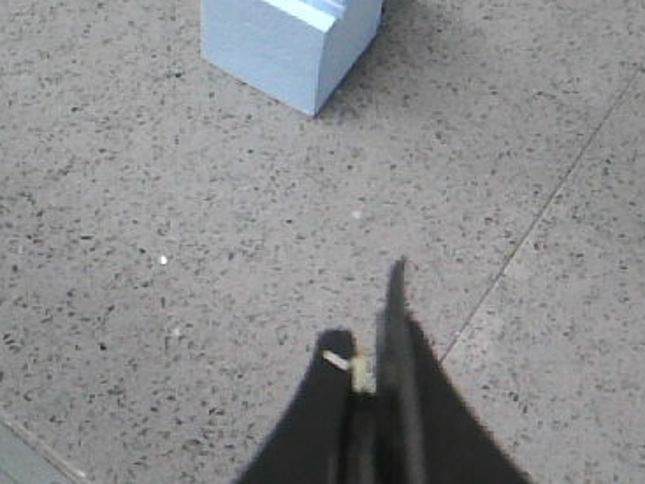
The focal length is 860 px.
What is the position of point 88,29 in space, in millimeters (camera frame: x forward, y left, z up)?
(392, 106, 97)

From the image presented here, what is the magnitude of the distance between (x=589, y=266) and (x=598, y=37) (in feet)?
0.44

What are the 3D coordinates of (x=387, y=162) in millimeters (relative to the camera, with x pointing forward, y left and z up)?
(374, -28, 34)

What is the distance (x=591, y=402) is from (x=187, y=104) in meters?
0.21

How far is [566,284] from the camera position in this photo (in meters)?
0.35

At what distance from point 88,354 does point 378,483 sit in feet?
0.77

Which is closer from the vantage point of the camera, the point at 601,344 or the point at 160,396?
the point at 160,396

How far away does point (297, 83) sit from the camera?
36.6cm

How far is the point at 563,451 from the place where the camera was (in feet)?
1.05

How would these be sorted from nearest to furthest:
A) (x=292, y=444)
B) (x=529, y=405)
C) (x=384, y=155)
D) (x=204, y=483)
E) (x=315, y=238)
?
(x=292, y=444)
(x=204, y=483)
(x=529, y=405)
(x=315, y=238)
(x=384, y=155)

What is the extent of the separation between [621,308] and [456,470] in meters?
0.29

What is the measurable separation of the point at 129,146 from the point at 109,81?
1.41 inches

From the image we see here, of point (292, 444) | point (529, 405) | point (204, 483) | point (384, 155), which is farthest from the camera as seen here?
point (384, 155)

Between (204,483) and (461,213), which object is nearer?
(204,483)

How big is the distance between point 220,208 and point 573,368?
15.3cm

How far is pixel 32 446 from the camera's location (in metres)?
0.30

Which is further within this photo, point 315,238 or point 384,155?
point 384,155

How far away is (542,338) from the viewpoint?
34.2 cm

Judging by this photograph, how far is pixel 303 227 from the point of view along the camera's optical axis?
354mm

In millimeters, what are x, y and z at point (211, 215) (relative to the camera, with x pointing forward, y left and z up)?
(353, 45, 11)

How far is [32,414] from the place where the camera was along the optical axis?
0.31 metres

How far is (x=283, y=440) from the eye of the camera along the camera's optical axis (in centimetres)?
8.7

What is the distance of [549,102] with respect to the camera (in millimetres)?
400
